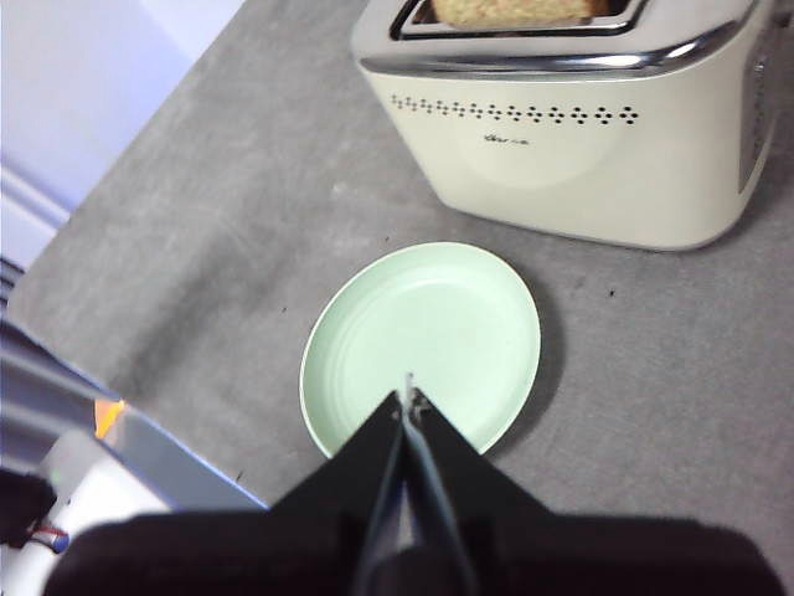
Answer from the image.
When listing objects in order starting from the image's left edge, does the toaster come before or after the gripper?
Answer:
after
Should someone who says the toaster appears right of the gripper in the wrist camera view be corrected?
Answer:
no
